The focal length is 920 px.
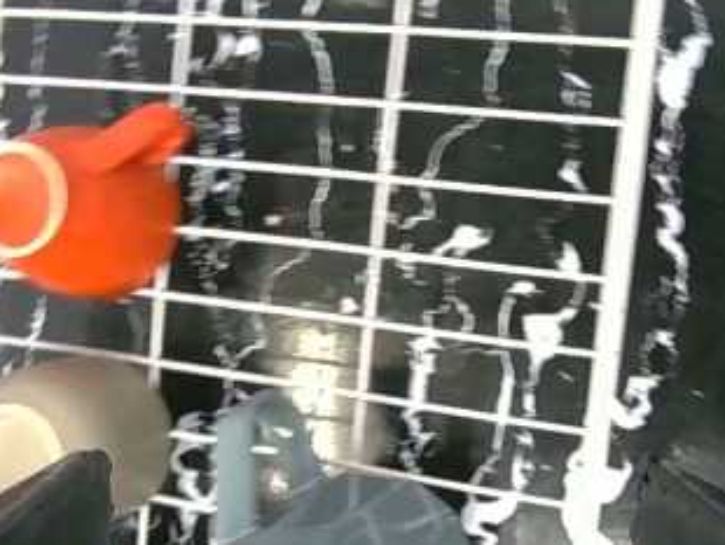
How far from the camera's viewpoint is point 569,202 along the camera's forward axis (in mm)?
354

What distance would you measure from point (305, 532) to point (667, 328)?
6.53 inches

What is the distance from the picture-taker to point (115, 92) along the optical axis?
0.412 metres

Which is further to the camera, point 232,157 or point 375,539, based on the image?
point 232,157

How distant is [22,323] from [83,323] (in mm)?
32

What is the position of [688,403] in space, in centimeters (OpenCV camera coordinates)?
(12.3, 4.9, 33.9)

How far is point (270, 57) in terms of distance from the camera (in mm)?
391

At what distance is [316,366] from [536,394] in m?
0.091

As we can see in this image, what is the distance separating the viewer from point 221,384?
1.290 ft

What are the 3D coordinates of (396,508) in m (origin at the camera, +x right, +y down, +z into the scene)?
(0.011, 0.077, 0.293)

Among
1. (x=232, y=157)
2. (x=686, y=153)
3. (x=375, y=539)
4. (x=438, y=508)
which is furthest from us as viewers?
(x=232, y=157)

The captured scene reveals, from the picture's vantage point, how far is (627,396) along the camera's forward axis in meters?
0.345

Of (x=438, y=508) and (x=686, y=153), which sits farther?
(x=686, y=153)

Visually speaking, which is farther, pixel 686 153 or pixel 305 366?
pixel 305 366

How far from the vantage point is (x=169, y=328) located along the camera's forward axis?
401 mm

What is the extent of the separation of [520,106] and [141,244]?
153mm

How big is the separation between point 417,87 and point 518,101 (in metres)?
0.041

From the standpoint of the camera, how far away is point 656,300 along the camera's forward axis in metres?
0.344

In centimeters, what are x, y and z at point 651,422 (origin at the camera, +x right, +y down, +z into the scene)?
(11.0, 5.7, 34.2)

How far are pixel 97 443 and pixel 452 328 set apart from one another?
0.469ft

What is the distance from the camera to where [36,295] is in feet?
1.380

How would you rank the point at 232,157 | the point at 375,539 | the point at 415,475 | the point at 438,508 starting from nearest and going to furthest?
the point at 375,539 → the point at 438,508 → the point at 415,475 → the point at 232,157

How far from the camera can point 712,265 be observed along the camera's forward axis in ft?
1.110
